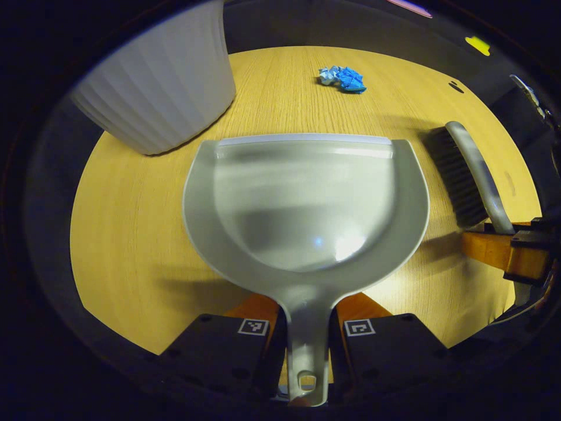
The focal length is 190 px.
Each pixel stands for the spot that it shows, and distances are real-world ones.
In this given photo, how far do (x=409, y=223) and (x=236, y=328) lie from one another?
14.6 centimetres

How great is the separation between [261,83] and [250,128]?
0.130 meters

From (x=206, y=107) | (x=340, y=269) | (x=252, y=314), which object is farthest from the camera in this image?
(x=206, y=107)

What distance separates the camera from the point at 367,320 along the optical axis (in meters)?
0.069

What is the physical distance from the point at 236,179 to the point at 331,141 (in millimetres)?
96

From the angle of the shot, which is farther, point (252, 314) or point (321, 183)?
point (321, 183)

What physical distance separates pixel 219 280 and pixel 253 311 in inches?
2.95

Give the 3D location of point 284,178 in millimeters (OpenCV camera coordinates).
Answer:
(3, -32, 165)

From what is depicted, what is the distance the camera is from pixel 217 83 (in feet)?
0.541

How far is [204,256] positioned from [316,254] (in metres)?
0.088

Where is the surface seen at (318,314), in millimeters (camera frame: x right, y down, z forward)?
(20, 71, 95)

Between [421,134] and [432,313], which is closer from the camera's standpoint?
[432,313]

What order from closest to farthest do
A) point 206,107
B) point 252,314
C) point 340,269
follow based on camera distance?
point 252,314 → point 340,269 → point 206,107

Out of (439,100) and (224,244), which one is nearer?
(224,244)

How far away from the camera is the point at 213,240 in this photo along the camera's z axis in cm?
14.3

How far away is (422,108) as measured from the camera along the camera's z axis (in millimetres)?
190

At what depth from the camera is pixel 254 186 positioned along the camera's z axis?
6.58 inches

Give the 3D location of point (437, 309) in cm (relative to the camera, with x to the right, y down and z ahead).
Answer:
(15.8, 11.8, 11.4)

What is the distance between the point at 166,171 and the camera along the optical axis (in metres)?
0.203

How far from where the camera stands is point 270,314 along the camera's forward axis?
0.091 meters

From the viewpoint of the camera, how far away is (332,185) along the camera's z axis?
0.158 metres

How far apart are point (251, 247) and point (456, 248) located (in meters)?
0.214

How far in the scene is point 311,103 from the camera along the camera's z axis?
0.208 metres
